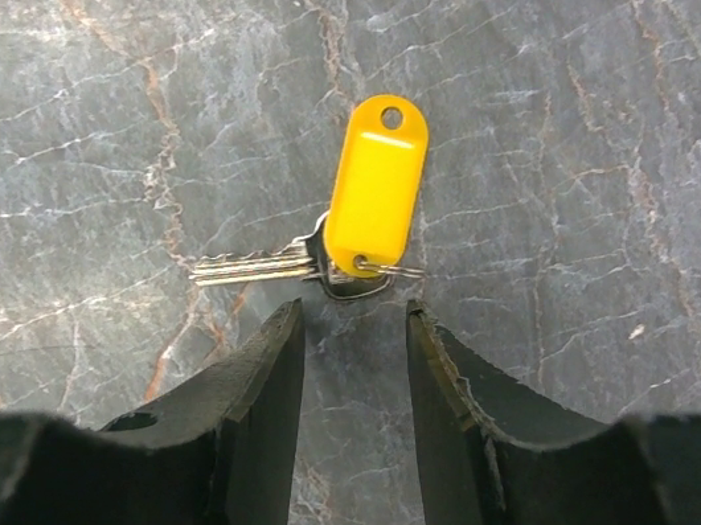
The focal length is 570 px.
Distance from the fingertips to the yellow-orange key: 0.04 meters.
